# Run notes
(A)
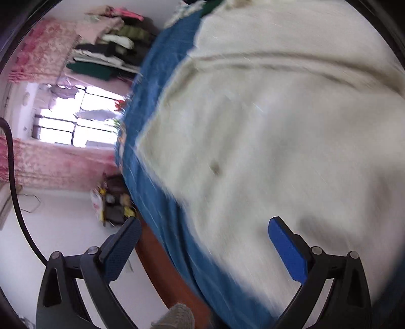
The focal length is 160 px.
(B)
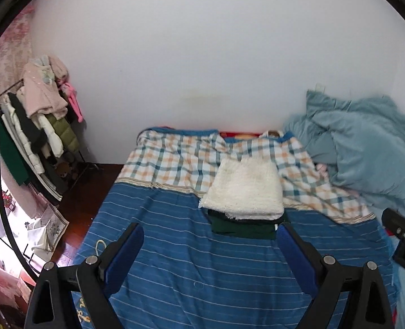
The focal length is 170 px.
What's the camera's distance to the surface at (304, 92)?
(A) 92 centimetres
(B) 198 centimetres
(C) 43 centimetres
A
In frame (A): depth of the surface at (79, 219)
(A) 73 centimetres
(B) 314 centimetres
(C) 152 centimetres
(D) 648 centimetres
C
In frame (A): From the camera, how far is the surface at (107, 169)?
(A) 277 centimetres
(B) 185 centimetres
B
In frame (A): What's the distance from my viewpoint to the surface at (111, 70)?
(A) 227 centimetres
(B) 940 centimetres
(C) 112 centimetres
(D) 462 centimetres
C
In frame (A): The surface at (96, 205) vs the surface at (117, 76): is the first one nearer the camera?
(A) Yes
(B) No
B
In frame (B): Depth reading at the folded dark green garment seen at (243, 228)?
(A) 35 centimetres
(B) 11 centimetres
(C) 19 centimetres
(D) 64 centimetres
D
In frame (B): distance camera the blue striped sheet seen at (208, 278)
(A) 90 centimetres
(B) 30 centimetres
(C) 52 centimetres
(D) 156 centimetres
C
